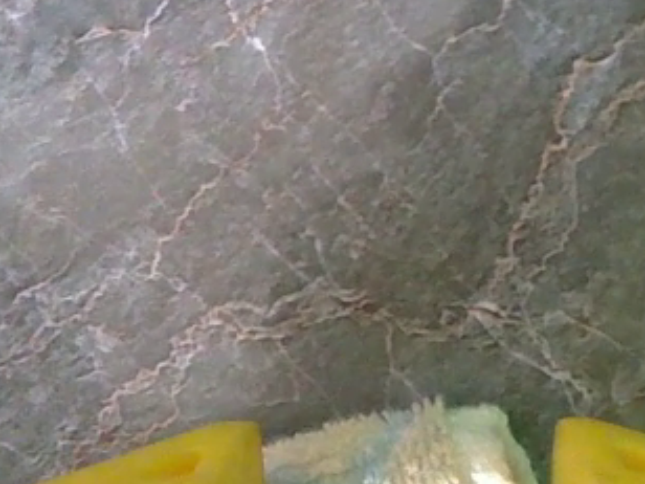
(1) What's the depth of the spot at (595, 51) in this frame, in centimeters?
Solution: 8.6
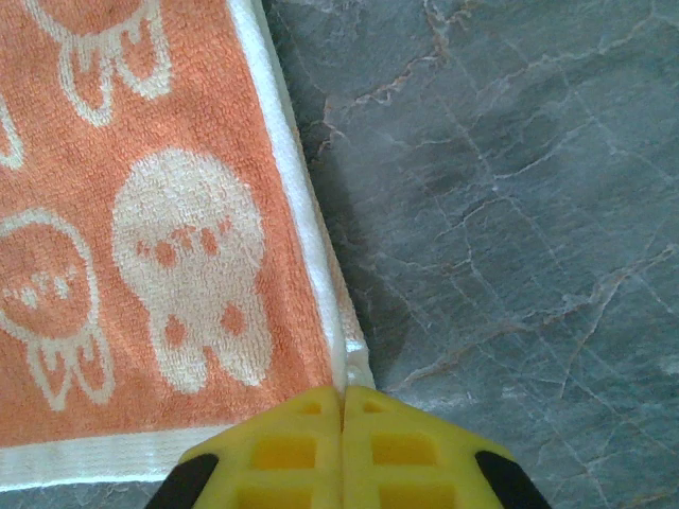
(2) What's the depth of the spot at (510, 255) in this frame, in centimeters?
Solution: 9.5
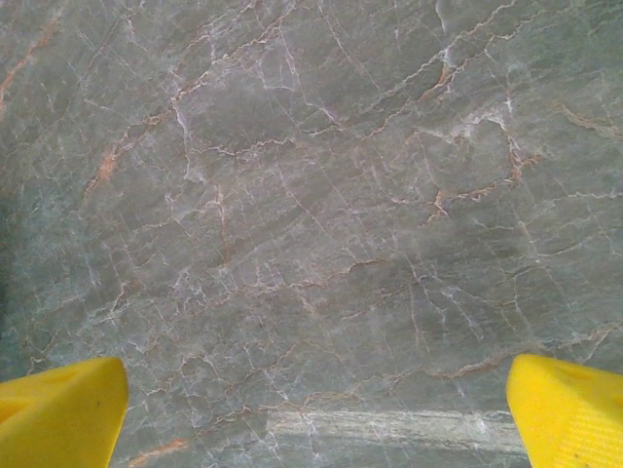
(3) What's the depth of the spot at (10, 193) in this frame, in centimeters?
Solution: 26.4
